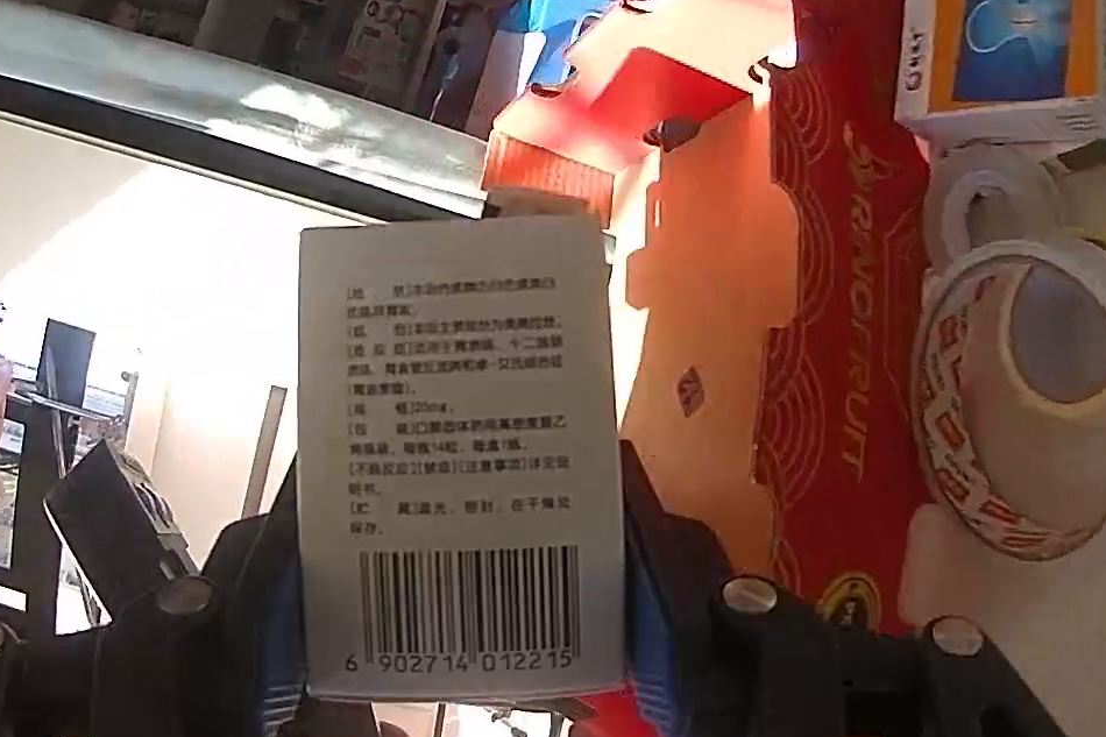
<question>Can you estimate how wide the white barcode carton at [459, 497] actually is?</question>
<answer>4 centimeters</answer>
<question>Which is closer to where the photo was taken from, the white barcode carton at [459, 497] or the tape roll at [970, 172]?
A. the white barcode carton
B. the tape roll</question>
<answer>A</answer>
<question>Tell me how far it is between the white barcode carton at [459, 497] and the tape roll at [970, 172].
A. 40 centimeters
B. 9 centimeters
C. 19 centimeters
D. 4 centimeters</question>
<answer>C</answer>
